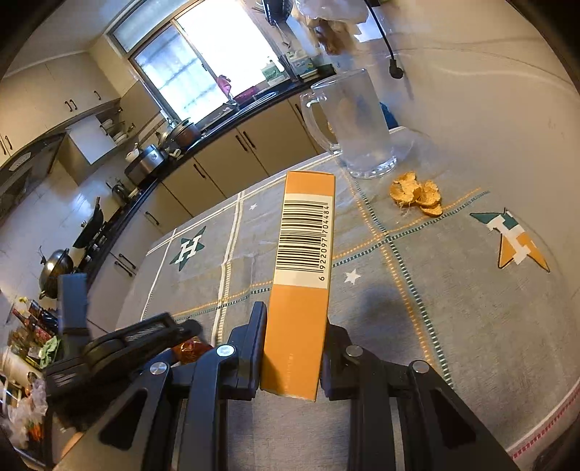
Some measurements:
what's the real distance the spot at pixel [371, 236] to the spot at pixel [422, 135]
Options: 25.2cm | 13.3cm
25.2cm

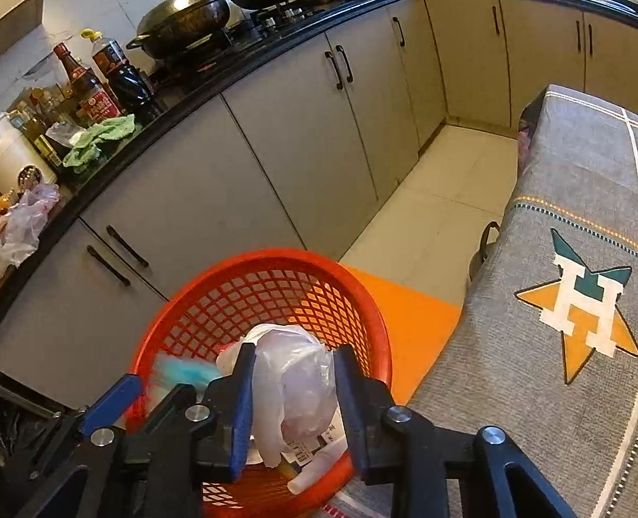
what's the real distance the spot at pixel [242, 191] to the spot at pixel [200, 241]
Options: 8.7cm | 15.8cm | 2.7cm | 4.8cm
15.8cm

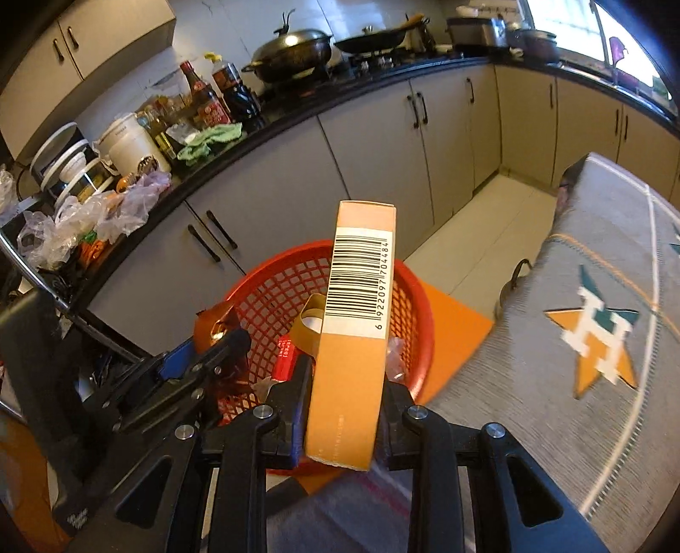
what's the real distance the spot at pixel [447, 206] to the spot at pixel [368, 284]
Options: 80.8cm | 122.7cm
122.7cm

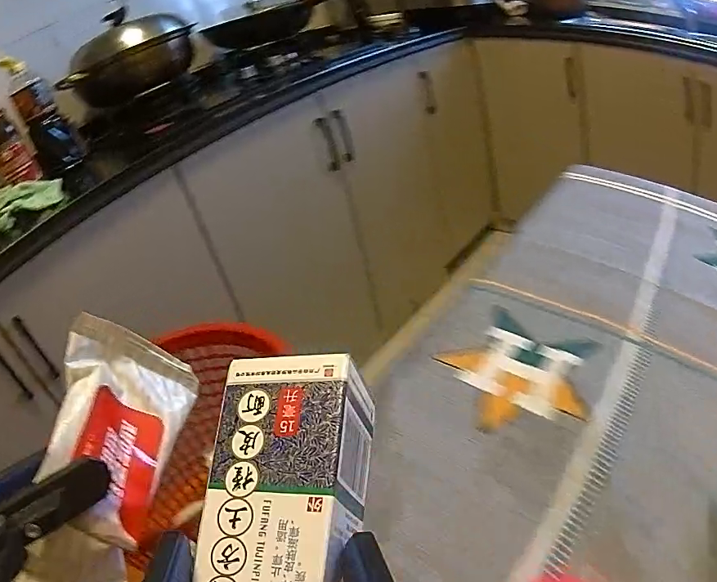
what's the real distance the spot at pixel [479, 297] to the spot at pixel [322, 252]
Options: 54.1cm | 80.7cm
80.7cm

